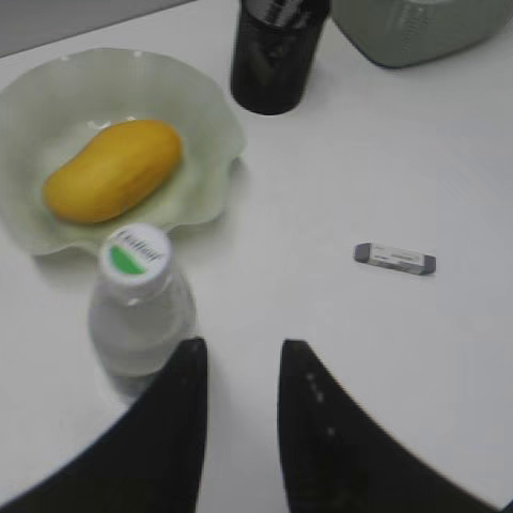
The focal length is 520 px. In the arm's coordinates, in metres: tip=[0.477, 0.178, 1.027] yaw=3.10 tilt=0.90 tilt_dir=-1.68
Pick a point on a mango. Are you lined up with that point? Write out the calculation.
Mango: at (127, 160)
Where the gripper would land if lowered vertically: (200, 491)
Gap right in the picture ≈ -0.068 m
Gap up in the picture ≈ 0.230 m
Picture right, in the arm's axes = (cos(yaw), sin(yaw)) = (cos(3.10), sin(3.10)) = (-0.999, 0.042)
Picture up, in the arm's axes = (-sin(yaw), cos(yaw)) = (-0.042, -0.999)
Move = gap right · picture right + gap up · picture up = -0.068 · (-0.999, 0.042) + 0.230 · (-0.042, -0.999) = (0.058, -0.233) m
Target = tip + move = (0.477, 0.178) + (0.058, -0.233) = (0.535, -0.055) m
Distance to move = √(0.058² + (-0.233)²) = 0.240 m
Lined up (within 0.02 m)? 0.240 ≥ 0.02, so no
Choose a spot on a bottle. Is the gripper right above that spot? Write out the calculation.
Bottle: at (141, 312)
Where the gripper would land if lowered vertically: (200, 491)
Gap right in the picture ≈ -0.037 m
Gap up in the picture ≈ 0.070 m
Picture right, in the arm's axes = (cos(yaw), sin(yaw)) = (cos(3.10), sin(3.10)) = (-0.999, 0.042)
Picture up, in the arm's axes = (-sin(yaw), cos(yaw)) = (-0.042, -0.999)
Move = gap right · picture right + gap up · picture up = -0.037 · (-0.999, 0.042) + 0.070 · (-0.042, -0.999) = (0.034, -0.071) m
Target = tip + move = (0.477, 0.178) + (0.034, -0.071) = (0.511, 0.107) m
Distance to move = √(0.034² + (-0.071)²) = 0.079 m
Lined up (within 0.02 m)? 0.079 ≥ 0.02, so no
